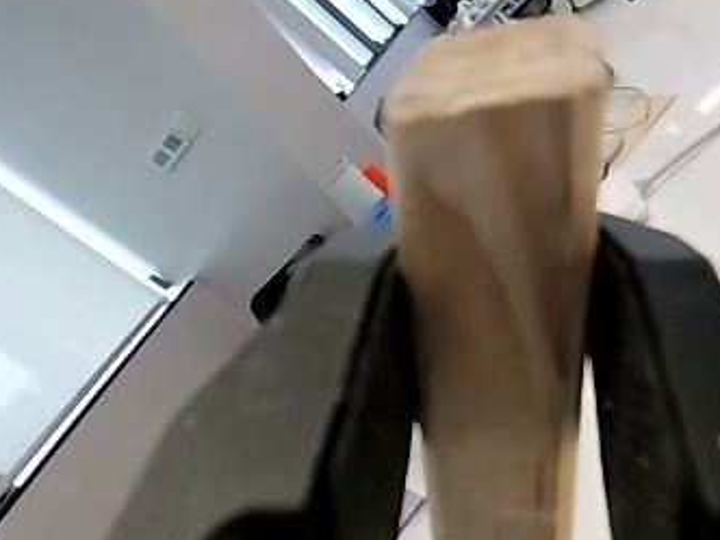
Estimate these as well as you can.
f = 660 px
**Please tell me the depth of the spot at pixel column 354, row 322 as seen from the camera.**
Looks like 7.2cm.

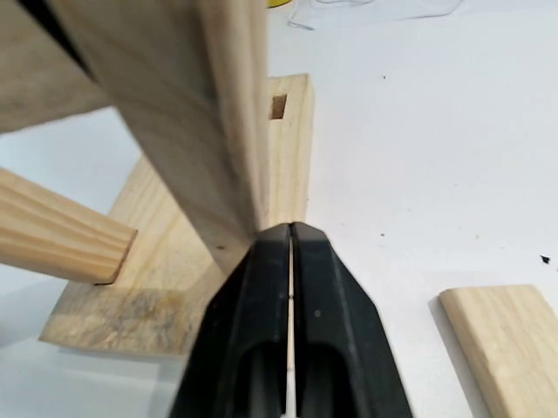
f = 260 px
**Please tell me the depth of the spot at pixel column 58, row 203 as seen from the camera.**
Looks like 11.9cm.

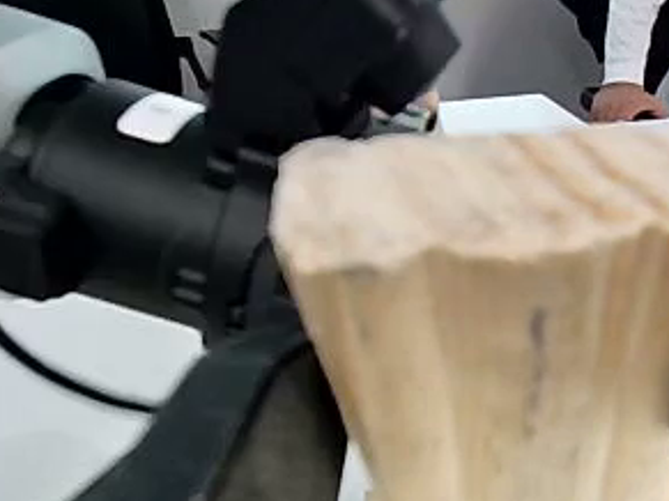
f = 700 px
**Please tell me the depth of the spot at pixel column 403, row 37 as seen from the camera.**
Looks like 14.9cm.

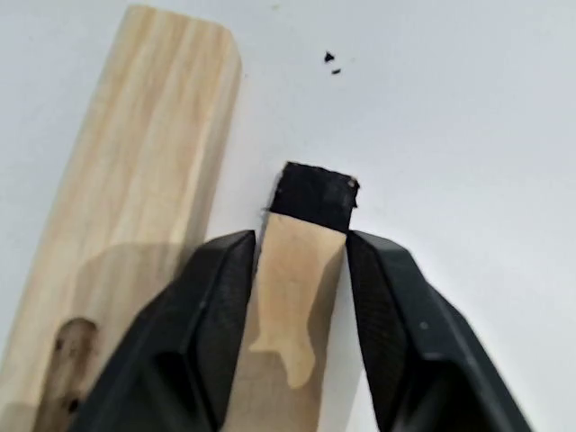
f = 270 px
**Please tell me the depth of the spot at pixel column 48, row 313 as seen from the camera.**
Looks like 7.3cm.

